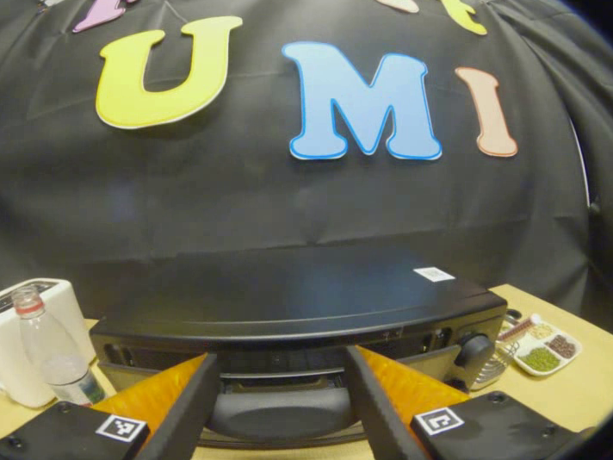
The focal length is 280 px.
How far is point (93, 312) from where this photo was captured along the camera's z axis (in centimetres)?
46.2

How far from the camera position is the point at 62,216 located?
1.354 ft

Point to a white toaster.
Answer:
(14,337)

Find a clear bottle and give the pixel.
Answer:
[52,350]

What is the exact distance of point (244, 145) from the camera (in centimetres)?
48.9

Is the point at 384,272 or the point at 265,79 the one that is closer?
the point at 384,272

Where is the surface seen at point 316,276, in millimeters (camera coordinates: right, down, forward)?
(11, 53, 277)

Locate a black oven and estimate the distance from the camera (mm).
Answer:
[298,311], 200 mm

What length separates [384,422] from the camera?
7.5 centimetres

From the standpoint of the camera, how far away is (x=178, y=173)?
468 mm

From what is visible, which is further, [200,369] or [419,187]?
[419,187]

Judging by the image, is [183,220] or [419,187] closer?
[183,220]

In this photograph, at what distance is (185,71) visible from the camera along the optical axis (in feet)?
1.450

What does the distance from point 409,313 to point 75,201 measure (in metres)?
0.614

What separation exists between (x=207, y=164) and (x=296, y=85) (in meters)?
0.260

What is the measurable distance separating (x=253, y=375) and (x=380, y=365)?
8.1cm

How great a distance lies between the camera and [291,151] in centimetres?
50.5

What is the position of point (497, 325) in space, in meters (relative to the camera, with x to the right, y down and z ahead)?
(0.171, 0.091, 0.185)

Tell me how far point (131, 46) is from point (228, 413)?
752mm

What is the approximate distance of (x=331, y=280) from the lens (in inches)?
10.34

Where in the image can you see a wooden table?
[591,376]
